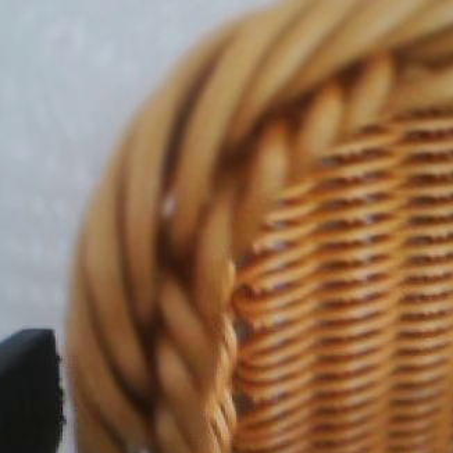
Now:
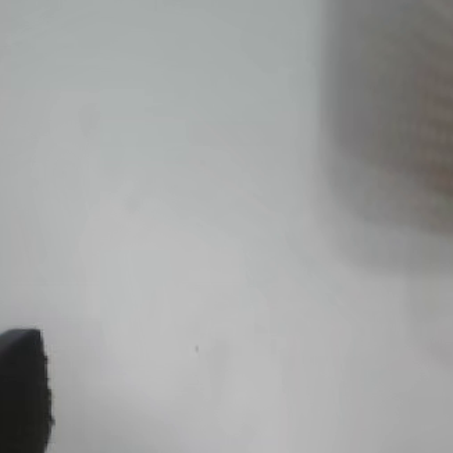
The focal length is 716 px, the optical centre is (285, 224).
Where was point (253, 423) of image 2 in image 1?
out of view
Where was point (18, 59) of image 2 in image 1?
out of view
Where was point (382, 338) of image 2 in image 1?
out of view
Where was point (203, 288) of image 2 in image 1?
out of view
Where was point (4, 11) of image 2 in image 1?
out of view
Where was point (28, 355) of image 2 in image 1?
on the gripper
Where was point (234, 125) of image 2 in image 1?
out of view
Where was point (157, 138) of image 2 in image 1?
out of view
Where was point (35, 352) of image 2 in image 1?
on the gripper
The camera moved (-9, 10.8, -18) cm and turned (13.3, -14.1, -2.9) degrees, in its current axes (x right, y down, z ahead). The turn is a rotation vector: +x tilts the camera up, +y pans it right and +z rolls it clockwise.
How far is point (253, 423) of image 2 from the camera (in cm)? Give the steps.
Same point in image 1: out of view, so can't triangulate
Depth ≈ 37.0 cm
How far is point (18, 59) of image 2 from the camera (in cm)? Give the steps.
Same point in image 1: out of view, so can't triangulate
Depth ≈ 32.7 cm
